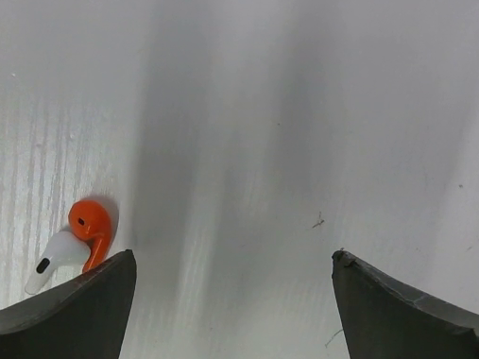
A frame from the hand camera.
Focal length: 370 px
Were the orange-red earbud at [90, 220] dragged directly away from the gripper, would it drift right or left in this view?

left

After mirroring the image left-to-right, on which side of the gripper, left or right, would the orange-red earbud at [90, 220] sit?

right

